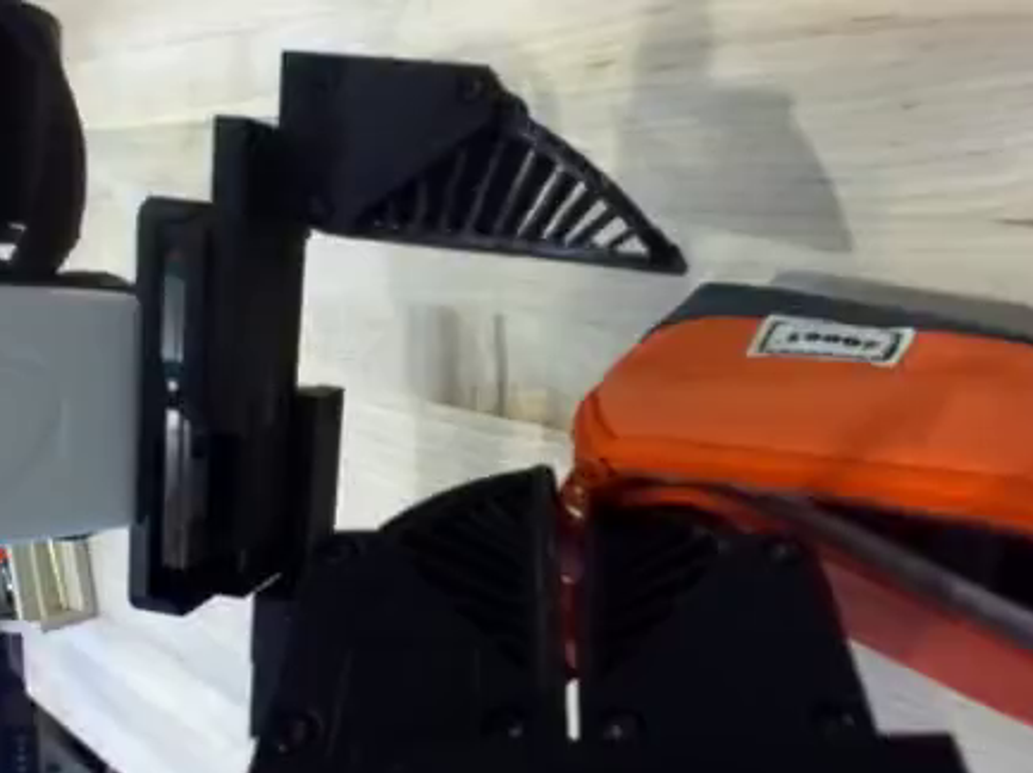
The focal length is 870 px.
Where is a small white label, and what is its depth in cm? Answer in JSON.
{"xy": [793, 335], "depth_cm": 22.8}
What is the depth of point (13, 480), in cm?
18.3
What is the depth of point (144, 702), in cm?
65.9
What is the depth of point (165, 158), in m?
0.549
